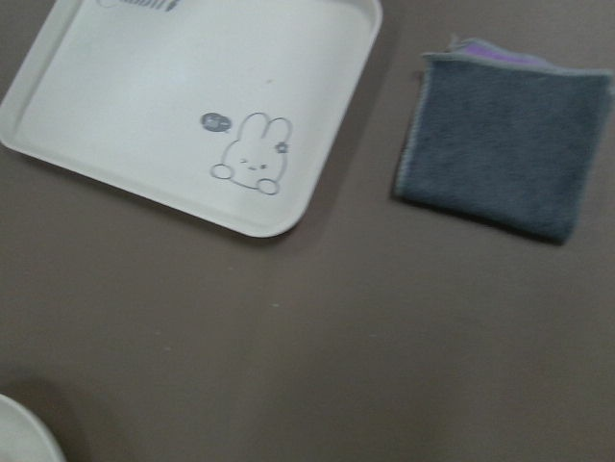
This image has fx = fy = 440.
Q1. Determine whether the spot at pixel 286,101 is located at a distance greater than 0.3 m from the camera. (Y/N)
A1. Y

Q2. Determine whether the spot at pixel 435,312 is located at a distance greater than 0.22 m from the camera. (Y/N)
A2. Y

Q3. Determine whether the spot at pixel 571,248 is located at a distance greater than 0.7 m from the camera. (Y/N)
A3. N

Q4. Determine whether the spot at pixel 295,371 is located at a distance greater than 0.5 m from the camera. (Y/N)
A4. N

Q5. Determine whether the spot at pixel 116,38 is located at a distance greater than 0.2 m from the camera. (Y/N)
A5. Y

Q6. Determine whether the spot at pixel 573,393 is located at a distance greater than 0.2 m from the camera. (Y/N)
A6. Y

